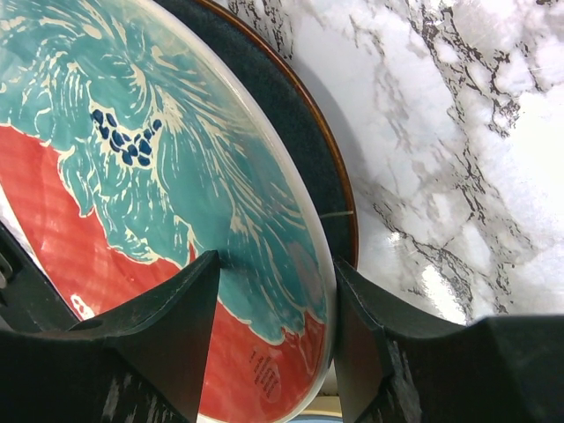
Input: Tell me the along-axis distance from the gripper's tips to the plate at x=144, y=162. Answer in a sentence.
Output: The gripper's remaining advance to be level with the plate at x=144, y=162 is 4.3 centimeters.
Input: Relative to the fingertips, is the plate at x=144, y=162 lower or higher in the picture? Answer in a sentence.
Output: In the picture, the plate at x=144, y=162 appears higher than the fingertips.
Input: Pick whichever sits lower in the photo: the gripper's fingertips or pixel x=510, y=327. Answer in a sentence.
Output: In the photo, pixel x=510, y=327 appears lower than the gripper's fingertips.
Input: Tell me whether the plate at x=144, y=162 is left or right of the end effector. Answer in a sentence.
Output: Relative to the gripper, the plate at x=144, y=162 is on the left.
